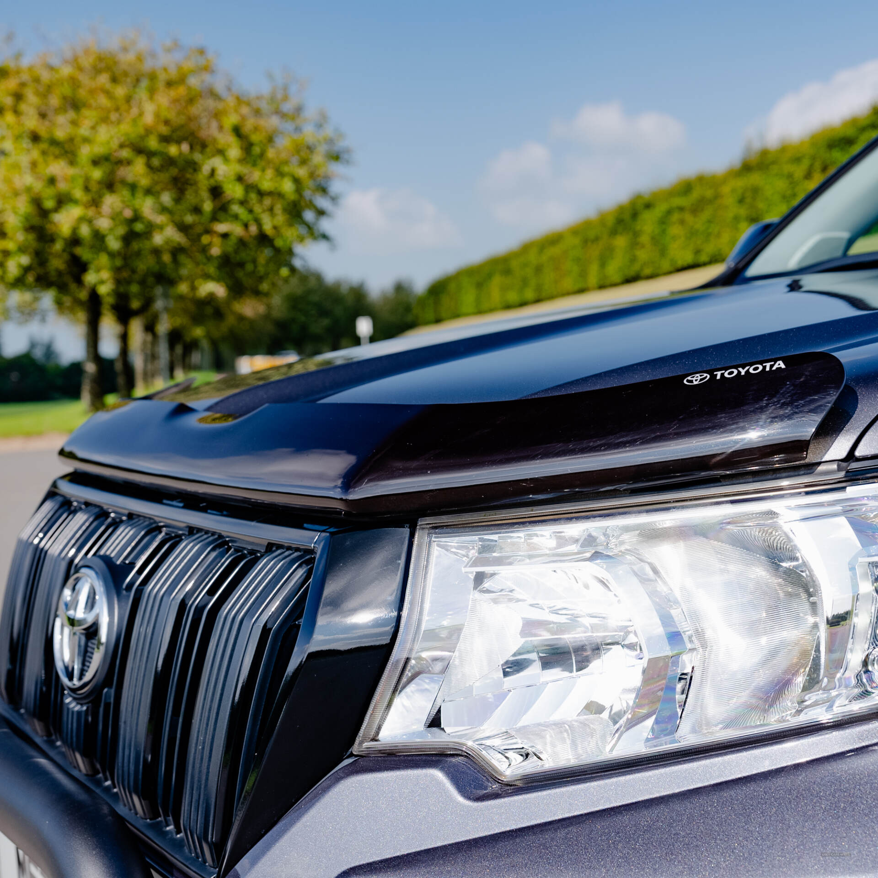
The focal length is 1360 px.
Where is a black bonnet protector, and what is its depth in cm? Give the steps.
Position in the image: (472, 442)
Opposite edges: (61, 453), (831, 406)
Size in pixels = sqrt((831 - 61)^2 + (453 - 406)^2) = 771 px
Actual size ≈ 88.0 cm
Distance from the camera = focal length * actual size / size in pixels = 1360 * 88.0 / 771 = 155.2 cm
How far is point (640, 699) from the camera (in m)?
1.53
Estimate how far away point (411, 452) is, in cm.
155.6
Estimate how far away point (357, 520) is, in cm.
158.5
